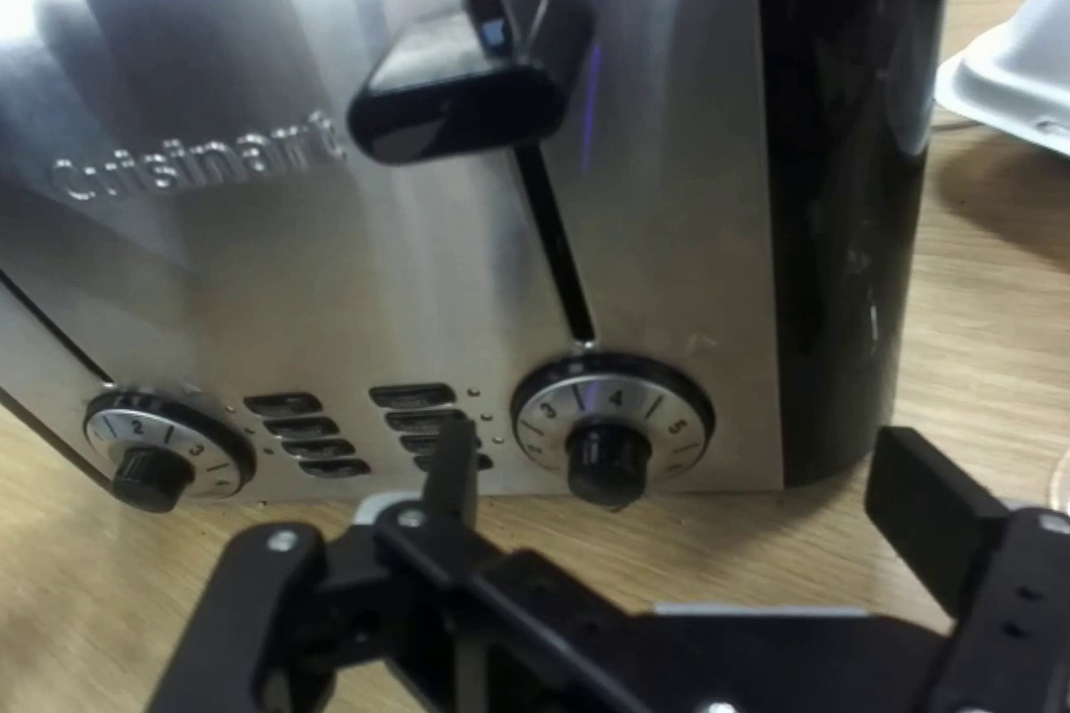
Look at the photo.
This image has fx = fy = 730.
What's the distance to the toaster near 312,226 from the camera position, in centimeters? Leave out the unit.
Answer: 14.8
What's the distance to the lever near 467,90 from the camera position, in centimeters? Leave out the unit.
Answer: 9.7
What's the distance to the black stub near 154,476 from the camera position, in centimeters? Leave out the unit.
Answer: 20.3
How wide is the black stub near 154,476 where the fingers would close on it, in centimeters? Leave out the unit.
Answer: 1.9
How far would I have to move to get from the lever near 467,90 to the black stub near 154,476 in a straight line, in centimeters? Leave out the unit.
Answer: 16.0
